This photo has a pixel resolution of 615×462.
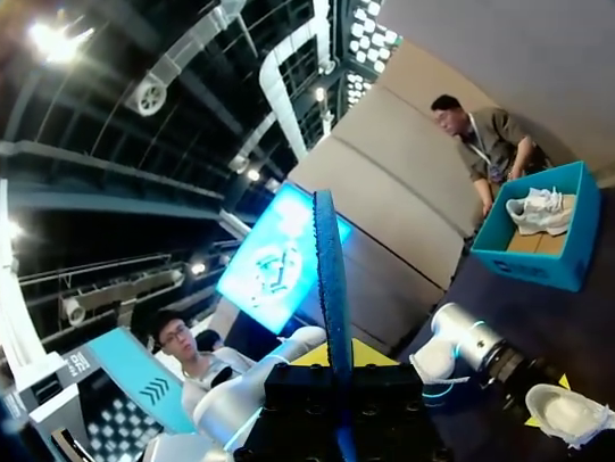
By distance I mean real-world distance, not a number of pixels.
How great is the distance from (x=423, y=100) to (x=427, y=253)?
152.4cm

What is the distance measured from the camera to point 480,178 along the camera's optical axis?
1310 mm

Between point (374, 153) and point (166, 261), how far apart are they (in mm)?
5631

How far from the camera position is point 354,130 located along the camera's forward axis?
2.138 metres

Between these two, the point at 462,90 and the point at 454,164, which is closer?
the point at 462,90

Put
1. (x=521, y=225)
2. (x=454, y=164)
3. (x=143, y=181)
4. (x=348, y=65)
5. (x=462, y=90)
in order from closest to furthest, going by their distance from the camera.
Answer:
1. (x=521, y=225)
2. (x=462, y=90)
3. (x=454, y=164)
4. (x=143, y=181)
5. (x=348, y=65)

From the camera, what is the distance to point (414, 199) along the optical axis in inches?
81.16

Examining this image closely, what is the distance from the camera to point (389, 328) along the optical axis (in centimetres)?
200.4

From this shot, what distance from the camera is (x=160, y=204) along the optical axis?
4.631m

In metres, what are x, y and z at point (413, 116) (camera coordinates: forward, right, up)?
(2.082, 1.026, 1.202)

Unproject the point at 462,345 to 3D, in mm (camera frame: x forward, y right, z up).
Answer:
(389, 324, -242)

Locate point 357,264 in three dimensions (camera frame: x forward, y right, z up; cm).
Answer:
(193.6, 41.2, -27.7)

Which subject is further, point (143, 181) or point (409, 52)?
point (143, 181)

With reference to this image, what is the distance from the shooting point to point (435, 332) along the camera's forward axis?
47.3 centimetres

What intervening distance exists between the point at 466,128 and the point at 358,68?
5.267m

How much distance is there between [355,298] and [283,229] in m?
0.859

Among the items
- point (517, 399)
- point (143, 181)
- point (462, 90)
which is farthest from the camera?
point (143, 181)

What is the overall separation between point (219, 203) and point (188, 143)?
2.023 meters

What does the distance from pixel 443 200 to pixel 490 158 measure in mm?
942

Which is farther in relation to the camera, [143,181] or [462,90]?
[143,181]

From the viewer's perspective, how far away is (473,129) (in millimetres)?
1150

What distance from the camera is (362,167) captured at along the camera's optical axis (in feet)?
6.834

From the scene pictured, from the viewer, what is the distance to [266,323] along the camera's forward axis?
1.791 metres
